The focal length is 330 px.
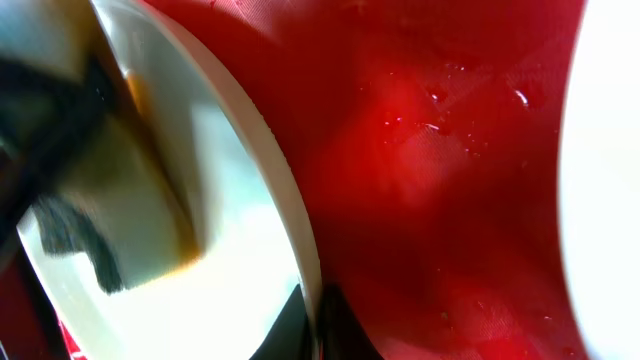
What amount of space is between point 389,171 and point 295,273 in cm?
4.2

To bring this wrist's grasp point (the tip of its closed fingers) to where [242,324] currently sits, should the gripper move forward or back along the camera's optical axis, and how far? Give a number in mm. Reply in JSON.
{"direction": "forward", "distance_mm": 23}

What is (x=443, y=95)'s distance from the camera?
0.218ft

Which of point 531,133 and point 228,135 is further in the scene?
point 228,135

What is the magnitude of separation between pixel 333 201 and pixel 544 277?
5.0 centimetres

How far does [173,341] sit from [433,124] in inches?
5.68

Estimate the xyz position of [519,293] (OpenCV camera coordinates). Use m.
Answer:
(0.044, 0.025, 0.070)

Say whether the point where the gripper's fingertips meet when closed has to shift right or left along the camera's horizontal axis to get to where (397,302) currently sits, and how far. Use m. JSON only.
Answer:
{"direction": "right", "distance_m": 0.022}

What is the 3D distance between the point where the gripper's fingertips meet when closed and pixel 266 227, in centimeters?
2.5

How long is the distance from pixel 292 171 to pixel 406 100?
37mm

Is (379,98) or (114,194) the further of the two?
(114,194)

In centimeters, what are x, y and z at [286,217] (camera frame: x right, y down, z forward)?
(-0.8, 1.0, 8.5)

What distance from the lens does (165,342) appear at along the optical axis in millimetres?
148

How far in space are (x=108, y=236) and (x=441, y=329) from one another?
0.112 meters

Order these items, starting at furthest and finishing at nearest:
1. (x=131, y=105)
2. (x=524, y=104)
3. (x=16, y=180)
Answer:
(x=131, y=105) > (x=16, y=180) > (x=524, y=104)

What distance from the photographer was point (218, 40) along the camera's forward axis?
0.301ft

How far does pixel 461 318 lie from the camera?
0.079 metres

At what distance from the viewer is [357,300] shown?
0.306ft

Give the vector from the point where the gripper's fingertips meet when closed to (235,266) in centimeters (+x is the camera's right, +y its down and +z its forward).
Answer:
(-2.8, -0.5, 1.7)

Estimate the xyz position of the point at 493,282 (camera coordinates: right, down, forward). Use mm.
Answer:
(40, 23, 72)

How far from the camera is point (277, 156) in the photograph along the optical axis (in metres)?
0.090

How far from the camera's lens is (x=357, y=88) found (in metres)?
0.075

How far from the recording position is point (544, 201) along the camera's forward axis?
0.063 metres

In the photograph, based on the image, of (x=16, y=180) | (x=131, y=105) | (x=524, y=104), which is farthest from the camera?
(x=131, y=105)

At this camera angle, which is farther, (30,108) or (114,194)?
(114,194)

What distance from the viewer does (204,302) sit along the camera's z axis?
127 millimetres

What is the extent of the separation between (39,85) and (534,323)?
130 mm
